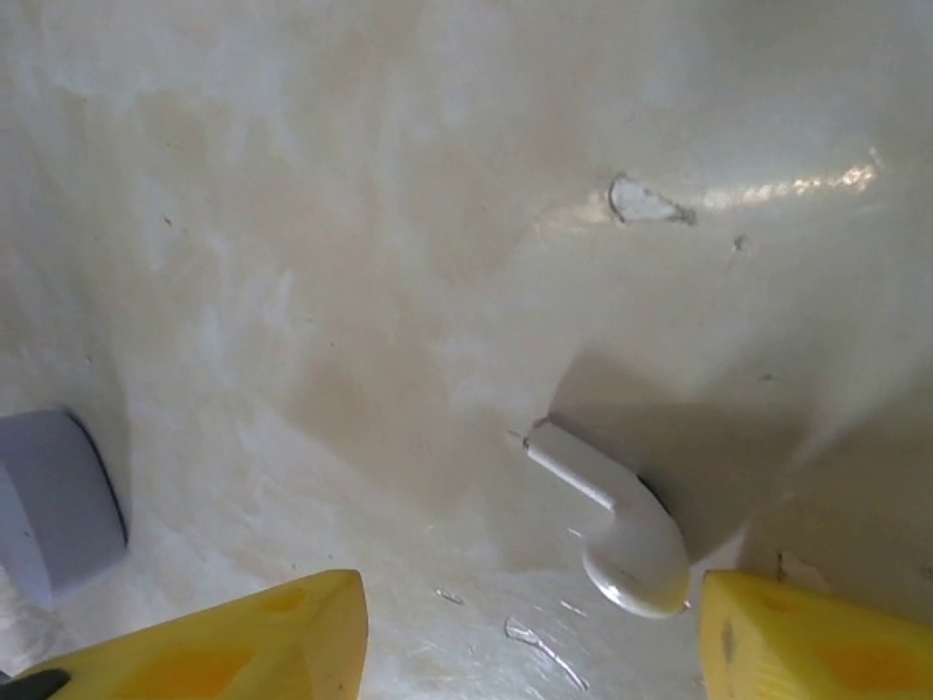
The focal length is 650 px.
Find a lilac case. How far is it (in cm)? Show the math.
Pixel: (58, 499)
Opposite edges: (64, 410), (64, 595)
Size in the image = 595 - 410 = 185 px
Real size: about 5.6 cm
Distance = focal length * real size / size in the image = 650 * 5.6 / 185 = 19.7 cm
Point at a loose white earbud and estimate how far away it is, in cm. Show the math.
Pixel: (625, 535)
Opposite edges: (574, 433), (665, 616)
Size in the image = sqrt((665 - 574)^2 + (616 - 433)^2) = 204 px
Real size: about 2.9 cm
Distance = focal length * real size / size in the image = 650 * 2.9 / 204 = 9.2 cm
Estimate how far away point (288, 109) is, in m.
0.115
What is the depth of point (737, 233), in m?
0.079
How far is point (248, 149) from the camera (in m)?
0.124
